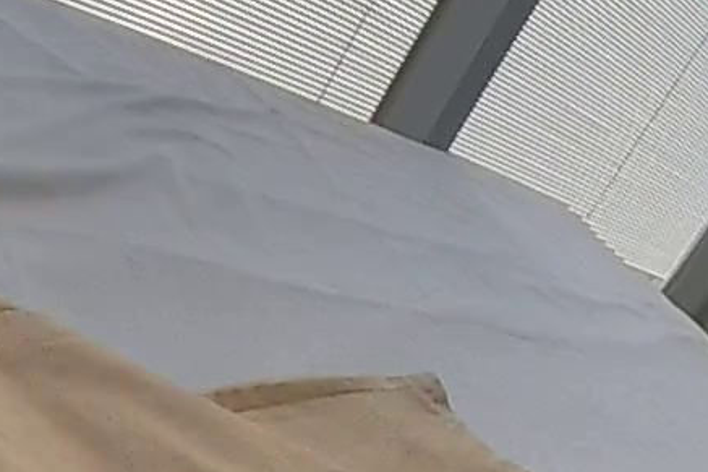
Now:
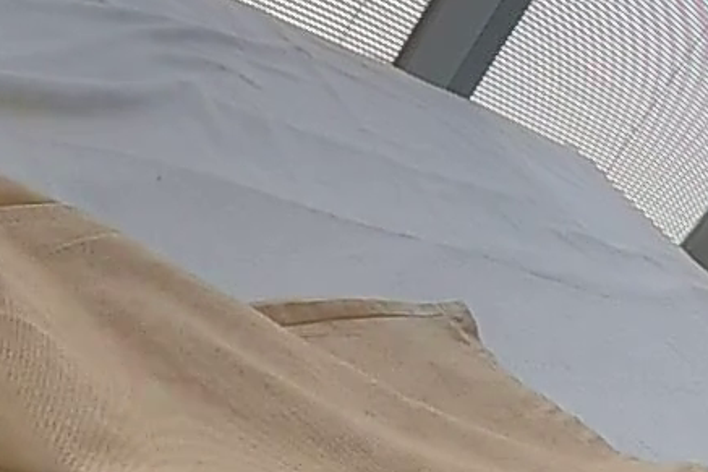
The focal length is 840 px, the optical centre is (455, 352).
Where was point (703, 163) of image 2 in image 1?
[688, 198]
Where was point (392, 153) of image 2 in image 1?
[366, 216]
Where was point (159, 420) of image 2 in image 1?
out of view
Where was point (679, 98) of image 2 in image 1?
[657, 142]
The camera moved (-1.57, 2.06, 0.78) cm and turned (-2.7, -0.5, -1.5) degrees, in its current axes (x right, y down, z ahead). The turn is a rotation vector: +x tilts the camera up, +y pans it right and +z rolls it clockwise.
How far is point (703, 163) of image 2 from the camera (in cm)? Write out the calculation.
In image 1: (688, 198)
Lens distortion: too large to triangulate
Estimated depth ≈ 208.9 cm
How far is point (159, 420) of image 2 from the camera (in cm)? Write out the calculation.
In image 1: out of view, so can't triangulate
Estimated depth ≈ 24.6 cm
